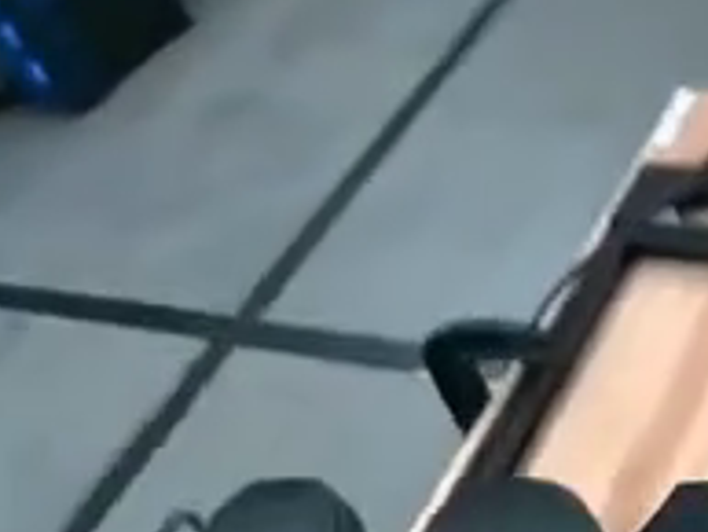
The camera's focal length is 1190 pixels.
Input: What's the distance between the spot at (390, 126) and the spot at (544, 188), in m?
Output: about 0.58 meters
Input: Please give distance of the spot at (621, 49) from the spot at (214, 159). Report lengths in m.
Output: about 1.10 meters
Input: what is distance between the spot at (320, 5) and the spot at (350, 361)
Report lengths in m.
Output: about 1.65 meters
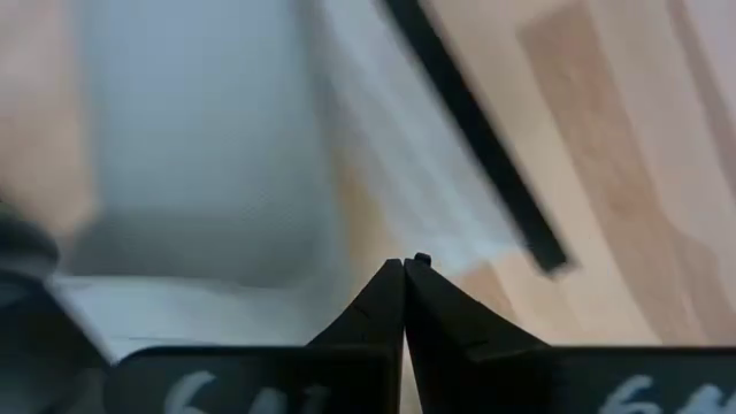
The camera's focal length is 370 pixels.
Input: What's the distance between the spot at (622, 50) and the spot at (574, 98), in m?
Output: about 0.04 meters
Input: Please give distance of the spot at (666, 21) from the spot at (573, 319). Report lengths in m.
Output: about 0.24 meters
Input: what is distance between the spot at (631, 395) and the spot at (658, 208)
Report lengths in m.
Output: about 0.32 meters
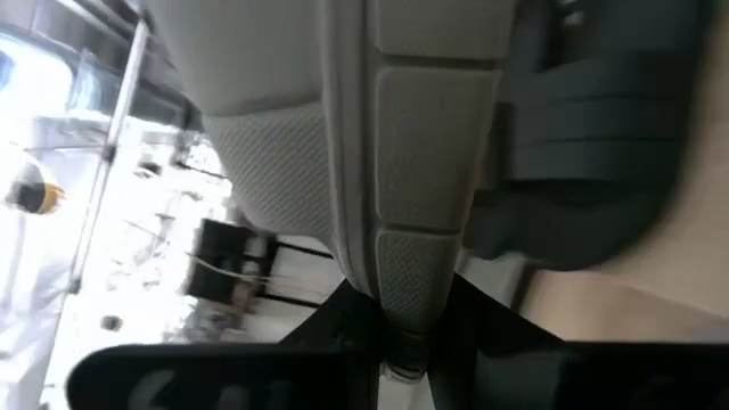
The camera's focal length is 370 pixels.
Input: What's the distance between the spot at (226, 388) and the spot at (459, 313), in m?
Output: about 0.05 meters
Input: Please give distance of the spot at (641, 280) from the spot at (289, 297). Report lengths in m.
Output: about 3.47 meters
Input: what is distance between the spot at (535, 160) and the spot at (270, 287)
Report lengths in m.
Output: about 3.38 meters
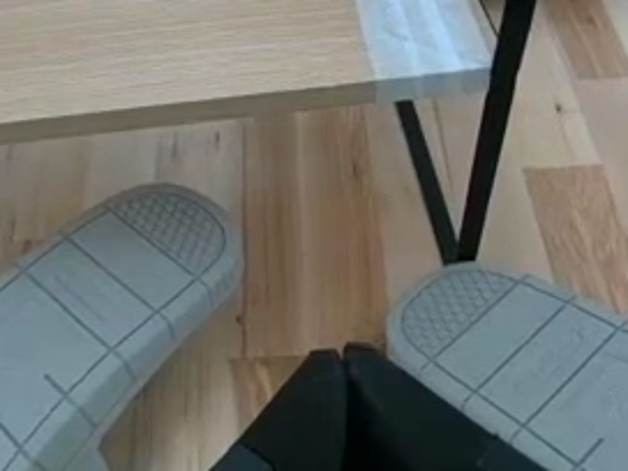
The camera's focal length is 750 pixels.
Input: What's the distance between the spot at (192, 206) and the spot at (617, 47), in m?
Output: about 0.33 meters
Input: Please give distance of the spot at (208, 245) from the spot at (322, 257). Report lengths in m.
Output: about 0.09 meters
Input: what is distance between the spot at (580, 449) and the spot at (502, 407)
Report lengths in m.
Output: about 0.03 meters
